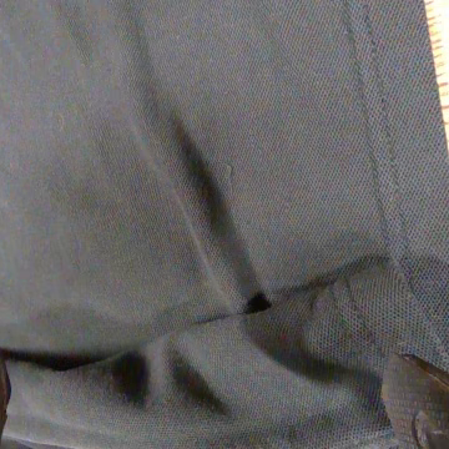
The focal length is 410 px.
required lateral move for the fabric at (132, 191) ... Left.
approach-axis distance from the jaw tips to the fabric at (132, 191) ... 78 millimetres.
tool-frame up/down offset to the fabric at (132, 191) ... Up 16 millimetres.
